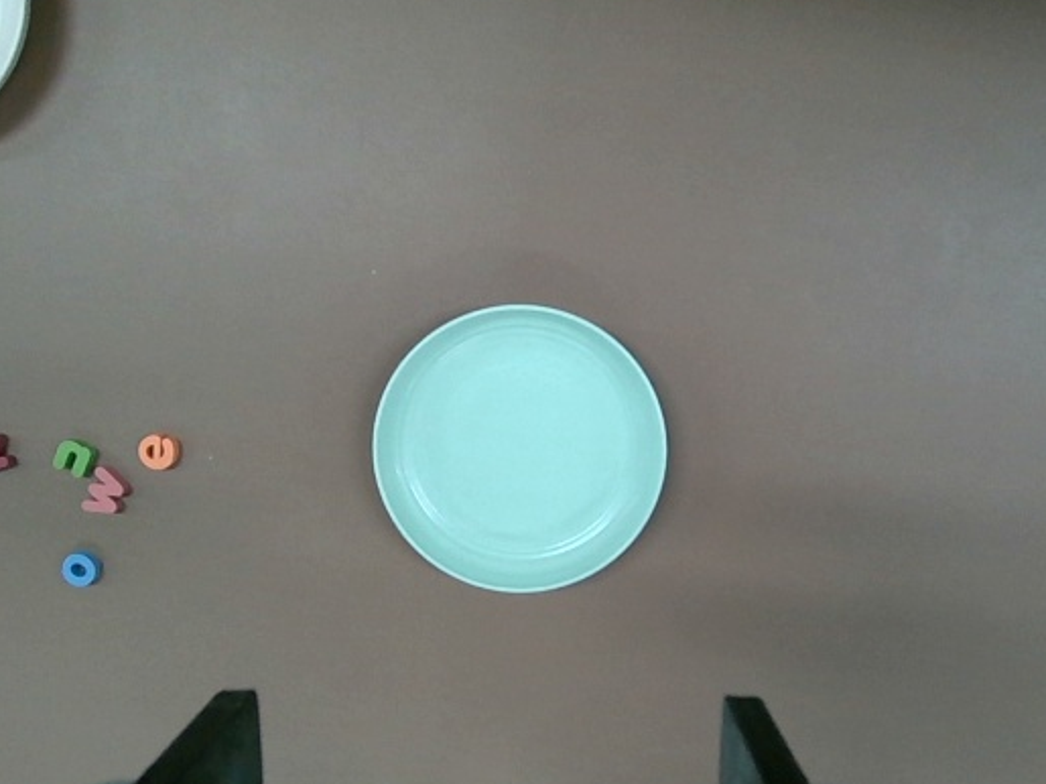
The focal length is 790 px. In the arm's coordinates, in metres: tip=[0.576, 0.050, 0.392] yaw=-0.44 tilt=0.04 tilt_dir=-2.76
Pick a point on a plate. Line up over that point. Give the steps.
Plate: at (518, 429)
Going straight down, the gripper lands at: (545, 431)
Error right in the image ≈ -0.018 m
Error up in the image ≈ 0.001 m
Image right, in the arm's axes = (cos(yaw), sin(yaw)) = (cos(-0.44), sin(-0.44)) = (0.905, -0.426)
Image up, in the arm's axes = (-sin(yaw), cos(yaw)) = (0.426, 0.905)
Move = error right * image right + error up * image up = -0.018 * (0.905, -0.426) + 0.001 * (0.426, 0.905) = (-0.016, 0.009) m
Goal = tip + move = (0.576, 0.050) + (-0.016, 0.009) = (0.560, 0.059) m
Distance to move = sqrt((-0.016)^2 + 0.009^2) = 0.018 m
Lined up already (within 0.02 m)? 0.018 < 0.02, so yes
